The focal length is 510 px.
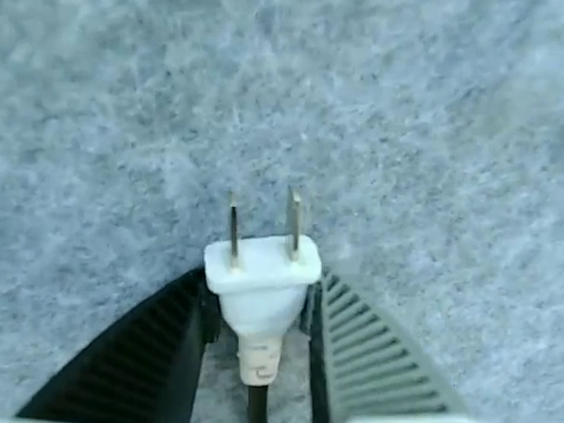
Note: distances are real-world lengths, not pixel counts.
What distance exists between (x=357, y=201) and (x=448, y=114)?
1.00 inches

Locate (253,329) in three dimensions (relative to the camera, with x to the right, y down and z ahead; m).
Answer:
(-0.007, 0.027, 0.117)

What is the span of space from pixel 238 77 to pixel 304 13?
1.5 cm

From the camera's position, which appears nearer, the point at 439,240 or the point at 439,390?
the point at 439,390

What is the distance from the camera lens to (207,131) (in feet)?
0.31

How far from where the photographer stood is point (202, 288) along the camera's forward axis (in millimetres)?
111

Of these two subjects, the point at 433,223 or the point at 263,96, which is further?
the point at 433,223

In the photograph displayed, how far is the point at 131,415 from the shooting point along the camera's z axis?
82 millimetres

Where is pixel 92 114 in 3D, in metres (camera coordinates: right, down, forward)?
(-0.033, -0.017, 0.087)

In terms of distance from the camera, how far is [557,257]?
0.464ft

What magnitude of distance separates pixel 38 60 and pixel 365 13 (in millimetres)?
55

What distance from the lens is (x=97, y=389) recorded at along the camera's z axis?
0.281 ft

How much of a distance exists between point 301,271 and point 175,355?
3.1 cm

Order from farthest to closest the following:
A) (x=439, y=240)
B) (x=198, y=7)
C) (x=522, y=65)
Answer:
1. (x=439, y=240)
2. (x=522, y=65)
3. (x=198, y=7)

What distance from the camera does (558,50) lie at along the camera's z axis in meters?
0.10

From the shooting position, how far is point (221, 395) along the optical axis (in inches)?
5.43

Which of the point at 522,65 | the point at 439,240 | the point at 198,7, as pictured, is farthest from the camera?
the point at 439,240

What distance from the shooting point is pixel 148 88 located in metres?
0.09

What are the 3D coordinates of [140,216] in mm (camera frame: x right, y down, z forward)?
(-28, 1, 101)

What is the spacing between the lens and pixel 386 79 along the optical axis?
98 millimetres

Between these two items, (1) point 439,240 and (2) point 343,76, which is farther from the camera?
(1) point 439,240

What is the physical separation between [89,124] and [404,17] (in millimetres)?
59

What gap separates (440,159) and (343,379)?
0.05 metres
